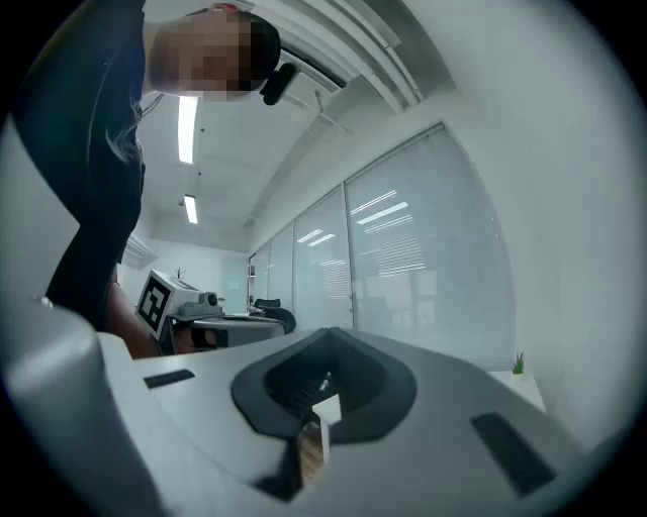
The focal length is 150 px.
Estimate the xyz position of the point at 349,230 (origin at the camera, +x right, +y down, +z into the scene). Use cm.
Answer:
(21.2, -21.1, 140.3)

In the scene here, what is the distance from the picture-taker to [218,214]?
363.8 cm

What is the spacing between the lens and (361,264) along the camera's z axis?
124.7cm

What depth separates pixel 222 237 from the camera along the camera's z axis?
3999mm

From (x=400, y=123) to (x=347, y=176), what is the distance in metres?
0.726

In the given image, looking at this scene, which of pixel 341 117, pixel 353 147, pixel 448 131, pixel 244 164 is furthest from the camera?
pixel 244 164

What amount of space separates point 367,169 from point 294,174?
1.720 m

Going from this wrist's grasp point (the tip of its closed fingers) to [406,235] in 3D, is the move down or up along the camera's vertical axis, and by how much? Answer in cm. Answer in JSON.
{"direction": "up", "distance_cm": 17.4}

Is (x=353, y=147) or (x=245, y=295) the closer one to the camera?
(x=353, y=147)

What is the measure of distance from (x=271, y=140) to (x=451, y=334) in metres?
3.108

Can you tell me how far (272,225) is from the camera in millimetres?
3007

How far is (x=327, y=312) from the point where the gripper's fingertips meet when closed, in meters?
1.428

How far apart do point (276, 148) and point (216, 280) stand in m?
3.681

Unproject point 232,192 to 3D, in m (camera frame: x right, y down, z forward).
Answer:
(-2.143, -1.385, 3.001)

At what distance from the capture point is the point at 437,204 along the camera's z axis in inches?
32.76

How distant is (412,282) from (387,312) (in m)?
0.283

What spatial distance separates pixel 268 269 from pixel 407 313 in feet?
8.615

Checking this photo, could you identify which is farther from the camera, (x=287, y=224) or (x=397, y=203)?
(x=287, y=224)

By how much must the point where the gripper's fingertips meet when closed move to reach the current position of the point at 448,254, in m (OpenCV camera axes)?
(0.724, -0.043, 0.652)

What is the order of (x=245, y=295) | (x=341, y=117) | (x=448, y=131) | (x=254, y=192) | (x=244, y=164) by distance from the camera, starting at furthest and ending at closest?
(x=245, y=295), (x=254, y=192), (x=244, y=164), (x=341, y=117), (x=448, y=131)

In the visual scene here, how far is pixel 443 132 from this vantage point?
0.780 m

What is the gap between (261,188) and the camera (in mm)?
2939

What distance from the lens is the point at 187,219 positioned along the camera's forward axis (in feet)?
11.098

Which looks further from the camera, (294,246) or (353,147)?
(294,246)

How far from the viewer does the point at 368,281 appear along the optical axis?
116.9 cm

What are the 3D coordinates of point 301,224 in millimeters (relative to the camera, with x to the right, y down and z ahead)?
(-348, -403, 2101)

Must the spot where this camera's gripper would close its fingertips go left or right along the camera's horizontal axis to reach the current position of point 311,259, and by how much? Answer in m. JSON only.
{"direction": "left", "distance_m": 0.165}
